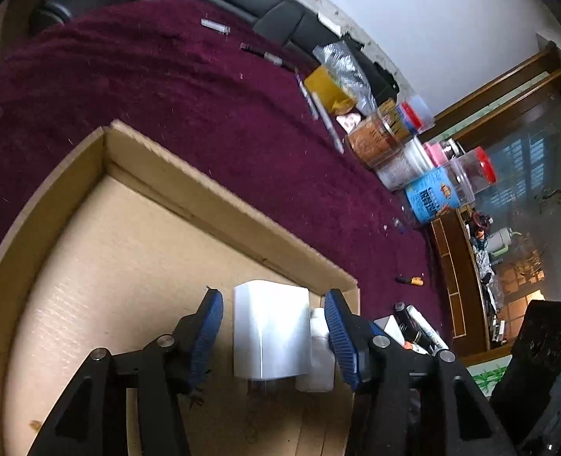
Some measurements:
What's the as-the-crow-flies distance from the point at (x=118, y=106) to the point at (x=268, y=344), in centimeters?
19 centimeters
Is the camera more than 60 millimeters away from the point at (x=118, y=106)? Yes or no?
yes
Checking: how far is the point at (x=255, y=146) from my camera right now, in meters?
0.22 meters
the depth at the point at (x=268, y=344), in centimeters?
11 centimeters
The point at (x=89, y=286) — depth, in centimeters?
9 centimeters
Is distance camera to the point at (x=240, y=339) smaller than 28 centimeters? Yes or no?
yes
